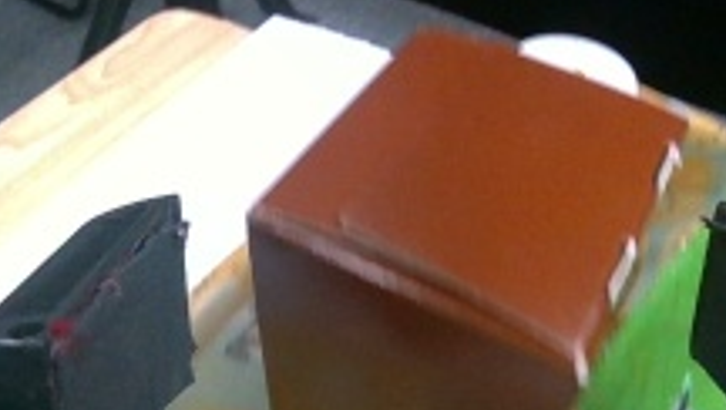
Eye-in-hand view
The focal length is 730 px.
brown box position in the image: column 455, row 324
